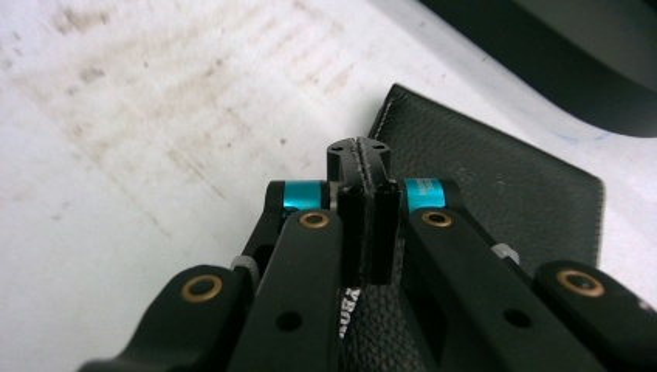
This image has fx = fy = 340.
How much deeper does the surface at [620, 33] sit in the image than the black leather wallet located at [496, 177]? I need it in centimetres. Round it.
6
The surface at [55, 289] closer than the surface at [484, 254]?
No.
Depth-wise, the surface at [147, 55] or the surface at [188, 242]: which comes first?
surface at [188, 242]
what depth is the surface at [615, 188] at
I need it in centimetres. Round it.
16
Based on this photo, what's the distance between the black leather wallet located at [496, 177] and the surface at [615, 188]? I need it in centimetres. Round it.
7
